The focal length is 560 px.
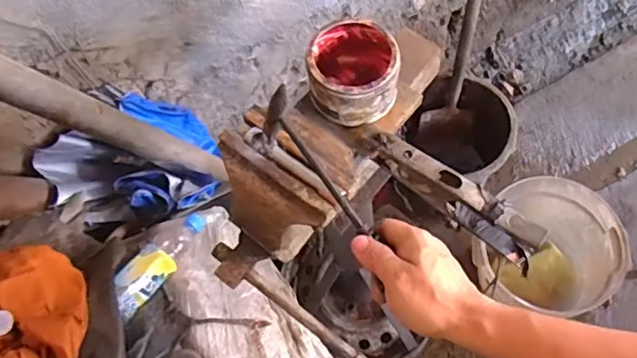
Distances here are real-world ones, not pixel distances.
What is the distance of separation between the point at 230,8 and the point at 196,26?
0.251 feet

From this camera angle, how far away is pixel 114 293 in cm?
92.7

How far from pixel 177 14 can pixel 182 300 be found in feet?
1.716

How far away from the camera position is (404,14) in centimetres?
145.6

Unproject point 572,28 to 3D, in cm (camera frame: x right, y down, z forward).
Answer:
(87.7, -52.0, 185.3)

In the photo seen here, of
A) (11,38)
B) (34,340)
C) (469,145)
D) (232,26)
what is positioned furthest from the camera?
(469,145)

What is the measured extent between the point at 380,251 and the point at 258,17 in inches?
32.26

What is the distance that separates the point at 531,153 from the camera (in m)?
1.631

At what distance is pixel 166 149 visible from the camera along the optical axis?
1.121 metres

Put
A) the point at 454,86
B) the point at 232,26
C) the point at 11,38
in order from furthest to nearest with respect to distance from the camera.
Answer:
the point at 454,86 > the point at 232,26 > the point at 11,38

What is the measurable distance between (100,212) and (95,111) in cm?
28.9

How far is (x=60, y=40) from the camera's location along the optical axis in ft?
3.251

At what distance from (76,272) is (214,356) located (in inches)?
10.37

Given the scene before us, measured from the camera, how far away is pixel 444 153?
1.740 m

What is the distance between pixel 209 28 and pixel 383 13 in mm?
471

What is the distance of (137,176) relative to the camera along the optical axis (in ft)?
3.608

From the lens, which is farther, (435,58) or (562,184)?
(562,184)

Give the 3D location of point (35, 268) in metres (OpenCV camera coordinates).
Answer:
(-0.443, 0.140, 0.937)

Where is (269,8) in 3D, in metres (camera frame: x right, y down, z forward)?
(-0.101, -0.358, 1.177)

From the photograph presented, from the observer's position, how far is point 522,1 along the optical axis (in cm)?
169.4

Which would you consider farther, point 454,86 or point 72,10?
point 454,86

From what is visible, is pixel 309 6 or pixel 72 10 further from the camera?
pixel 309 6

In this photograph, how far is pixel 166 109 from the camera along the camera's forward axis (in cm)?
123.7
